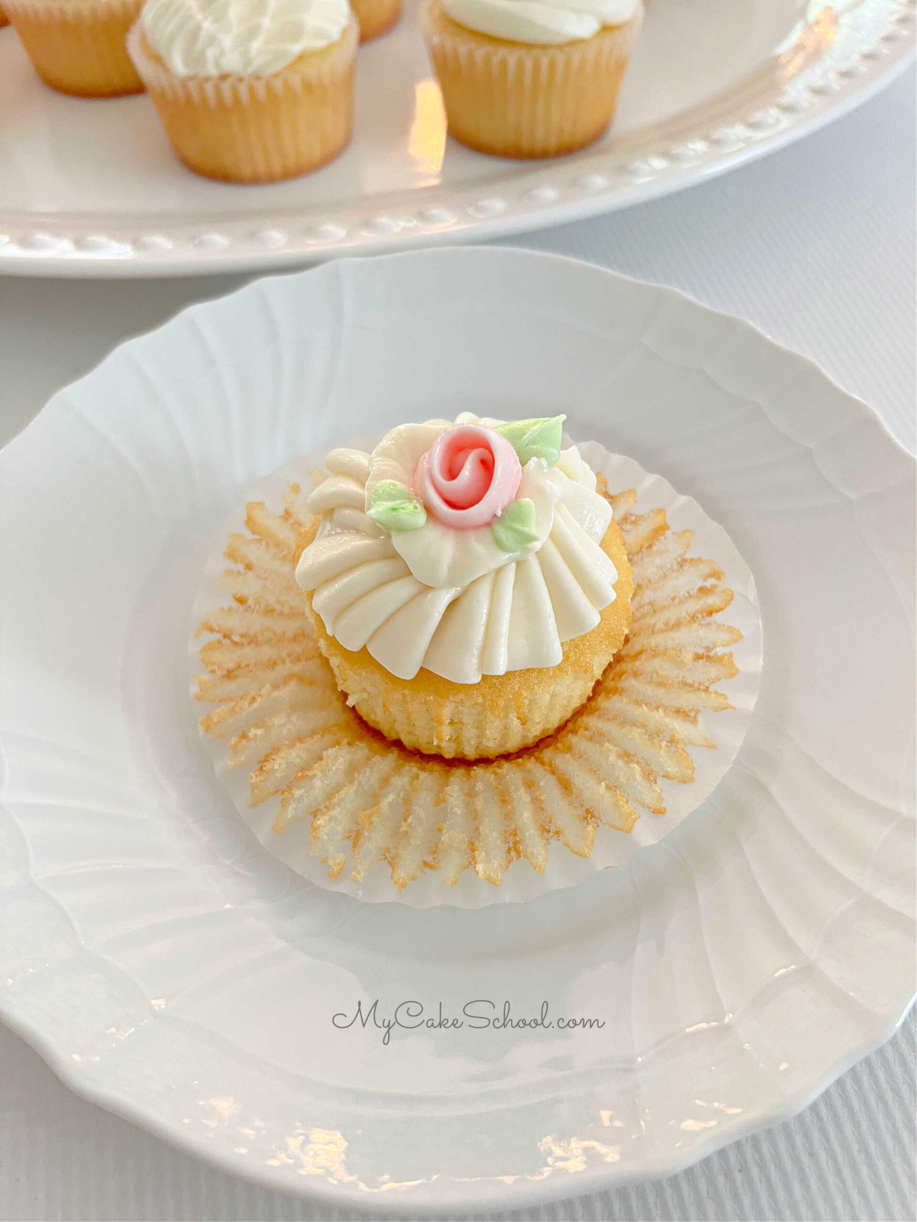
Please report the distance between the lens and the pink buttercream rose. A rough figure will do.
The camera is 23 cm from the pink buttercream rose.
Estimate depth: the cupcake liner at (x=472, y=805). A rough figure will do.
Approximately 25 cm.
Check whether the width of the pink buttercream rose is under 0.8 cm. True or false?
False.
